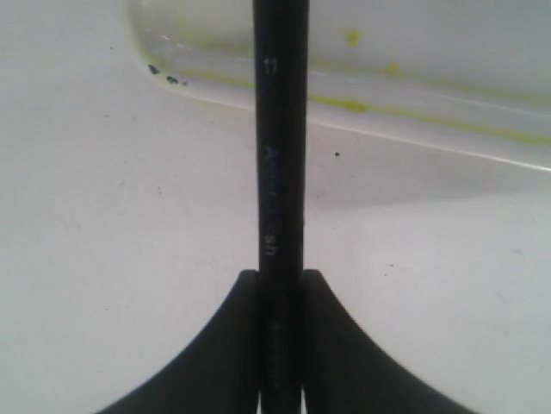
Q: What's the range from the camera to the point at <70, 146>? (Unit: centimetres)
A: 20.5 cm.
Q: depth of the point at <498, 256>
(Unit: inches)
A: 6.0 in.
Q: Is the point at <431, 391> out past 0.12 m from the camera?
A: No.
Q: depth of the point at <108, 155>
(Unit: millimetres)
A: 199 mm.
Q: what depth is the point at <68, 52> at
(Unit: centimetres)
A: 19.2 cm.
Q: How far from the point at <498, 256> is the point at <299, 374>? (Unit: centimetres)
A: 9.0 cm.
